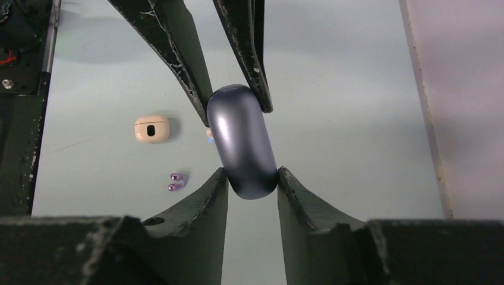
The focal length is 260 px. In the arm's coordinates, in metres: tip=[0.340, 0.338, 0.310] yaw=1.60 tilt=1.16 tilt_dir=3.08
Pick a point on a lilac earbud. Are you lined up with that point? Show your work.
Lilac earbud: pixel (177, 177)
Going straight down, the gripper lands at: (253, 172)
Error right in the image ≈ -0.070 m
Error up in the image ≈ 0.033 m
Image right, in the arm's axes = (cos(yaw), sin(yaw)) = (cos(1.60), sin(1.60)) = (-0.029, 1.000)
Image up, in the arm's axes = (-sin(yaw), cos(yaw)) = (-1.000, -0.029)
Move = error right · image right + error up · image up = -0.070 · (-0.029, 1.000) + 0.033 · (-1.000, -0.029) = (-0.031, -0.071) m
Goal = tip + move = (0.340, 0.338) + (-0.031, -0.071) = (0.309, 0.267) m
Distance to move = √((-0.031)² + (-0.071)²) = 0.077 m
Lined up (within 0.02 m)? 0.077 ≥ 0.02, so no
